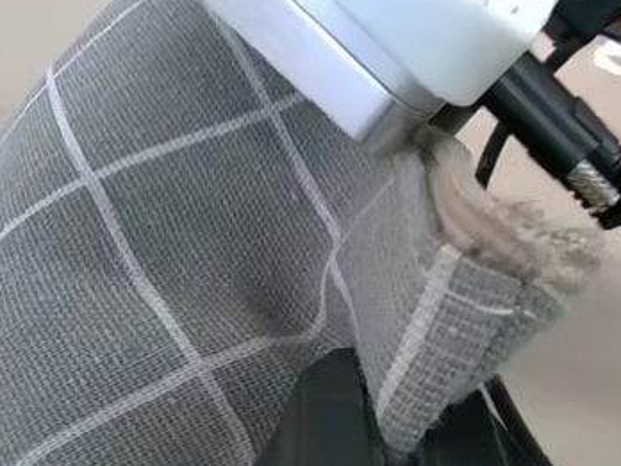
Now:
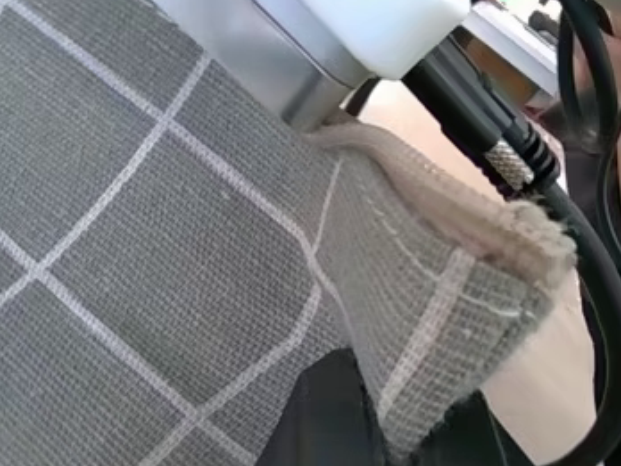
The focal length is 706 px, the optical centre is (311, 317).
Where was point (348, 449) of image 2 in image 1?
on the gripper
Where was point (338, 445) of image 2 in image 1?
on the gripper
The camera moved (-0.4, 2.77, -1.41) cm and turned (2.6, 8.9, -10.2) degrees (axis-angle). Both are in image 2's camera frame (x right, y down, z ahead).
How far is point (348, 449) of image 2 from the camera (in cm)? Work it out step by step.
Match in image 1: it moves with the camera, so can't triangulate
Estimated depth ~ 6.7 cm
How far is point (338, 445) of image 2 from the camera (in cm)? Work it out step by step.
Match in image 1: it moves with the camera, so can't triangulate
Estimated depth ~ 6.7 cm
